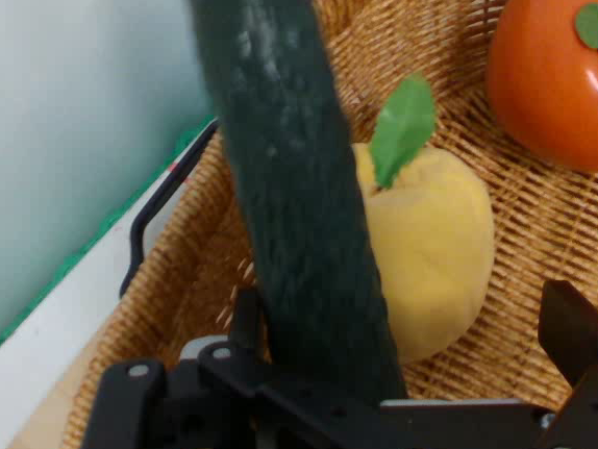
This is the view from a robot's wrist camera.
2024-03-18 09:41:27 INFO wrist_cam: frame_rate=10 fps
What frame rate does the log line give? 10 fps
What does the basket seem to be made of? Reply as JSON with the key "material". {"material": "woven wicker"}
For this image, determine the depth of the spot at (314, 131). Approximately 14.3 centimeters
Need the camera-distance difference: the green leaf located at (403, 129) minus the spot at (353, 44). Approximately -5.8 centimeters
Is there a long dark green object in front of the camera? Yes, there is.
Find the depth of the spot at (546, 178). Approximately 28.2 centimeters
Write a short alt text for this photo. A robot gripper and a long dark green object above a woven basket of toy-like produce.
